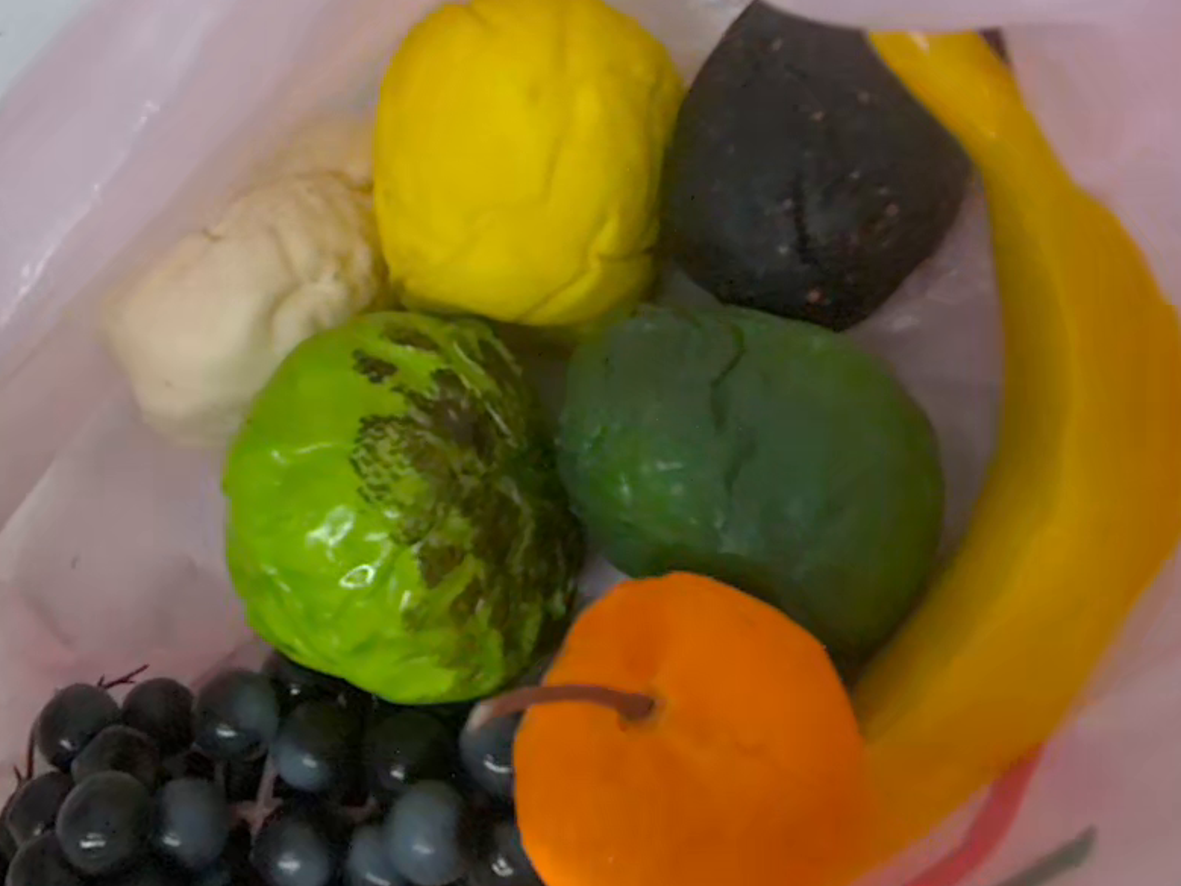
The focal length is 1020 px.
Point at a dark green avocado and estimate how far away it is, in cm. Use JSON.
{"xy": [746, 472], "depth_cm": 16.6}
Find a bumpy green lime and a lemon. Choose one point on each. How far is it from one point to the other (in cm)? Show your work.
Bumpy green lime: pixel (397, 502), depth ≈ 17.6 cm
Lemon: pixel (519, 153), depth ≈ 19.1 cm
Gap across the image ≈ 6.5 cm
Depth gap = 19.1 − 17.6 = 1.5 cm
Distance = √(gap across the image² + depth gap²) = √(6.5² + 1.5²) = 6.7 cm
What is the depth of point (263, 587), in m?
0.19
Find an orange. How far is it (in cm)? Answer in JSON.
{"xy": [693, 776], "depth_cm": 14.7}
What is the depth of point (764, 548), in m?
0.16
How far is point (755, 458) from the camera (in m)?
0.17
